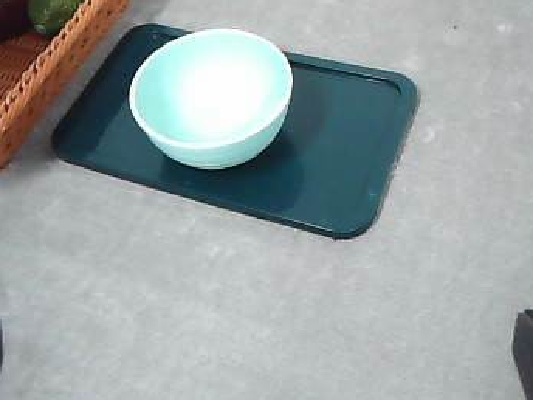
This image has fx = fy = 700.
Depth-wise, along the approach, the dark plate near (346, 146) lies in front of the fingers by 0.400 m.
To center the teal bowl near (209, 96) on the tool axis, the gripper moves 0.038 m left and 0.077 m down.
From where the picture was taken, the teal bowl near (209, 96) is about 0.556 m away.
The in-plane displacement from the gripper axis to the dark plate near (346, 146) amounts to 0.068 m right and 0.107 m down.
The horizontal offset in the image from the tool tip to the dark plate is 0.068 m right.
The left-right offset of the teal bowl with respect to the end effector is 0.038 m left.
